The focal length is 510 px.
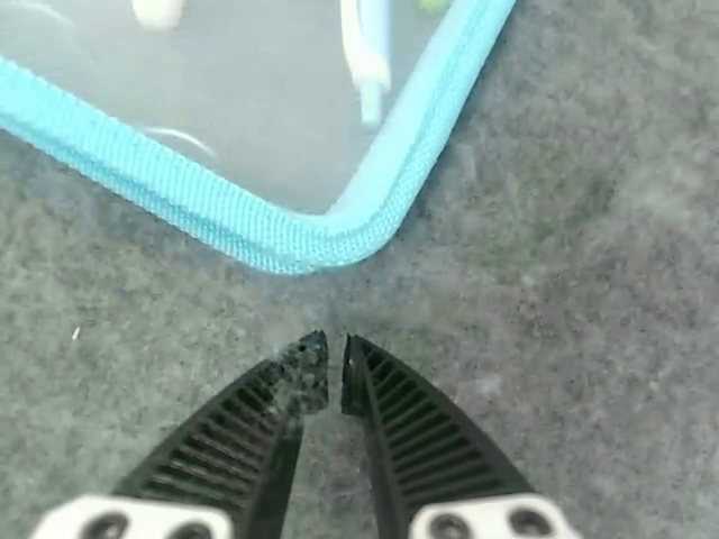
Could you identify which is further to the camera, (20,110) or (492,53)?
(492,53)

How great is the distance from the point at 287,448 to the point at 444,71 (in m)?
0.103

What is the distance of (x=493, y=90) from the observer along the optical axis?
14.7 centimetres

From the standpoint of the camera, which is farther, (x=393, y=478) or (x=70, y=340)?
(x=70, y=340)

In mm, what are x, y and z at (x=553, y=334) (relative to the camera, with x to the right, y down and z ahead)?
(52, 18, 144)

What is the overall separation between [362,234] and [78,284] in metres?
0.073

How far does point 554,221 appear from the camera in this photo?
0.480 feet

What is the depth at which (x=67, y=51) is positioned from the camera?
0.429 ft

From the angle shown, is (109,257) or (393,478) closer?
(393,478)

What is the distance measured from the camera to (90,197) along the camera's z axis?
0.130m

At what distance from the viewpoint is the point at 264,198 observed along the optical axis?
13.5 centimetres

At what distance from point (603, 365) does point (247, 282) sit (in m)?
0.103

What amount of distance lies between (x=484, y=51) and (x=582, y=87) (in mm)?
33

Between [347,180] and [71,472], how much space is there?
0.102 m

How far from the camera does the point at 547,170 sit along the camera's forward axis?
0.147 meters

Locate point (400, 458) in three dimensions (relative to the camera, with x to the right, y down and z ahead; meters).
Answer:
(0.005, 0.033, 0.090)

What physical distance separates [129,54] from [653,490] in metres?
0.187

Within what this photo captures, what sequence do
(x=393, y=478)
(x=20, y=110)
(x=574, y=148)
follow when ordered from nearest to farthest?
(x=393, y=478)
(x=20, y=110)
(x=574, y=148)

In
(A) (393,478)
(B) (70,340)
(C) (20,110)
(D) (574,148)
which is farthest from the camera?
(D) (574,148)

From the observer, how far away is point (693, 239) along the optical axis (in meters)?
0.152

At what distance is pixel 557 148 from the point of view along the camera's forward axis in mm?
148

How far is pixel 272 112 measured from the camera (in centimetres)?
13.8

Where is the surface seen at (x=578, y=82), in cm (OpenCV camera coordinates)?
(6.1, -5.5, 15.0)
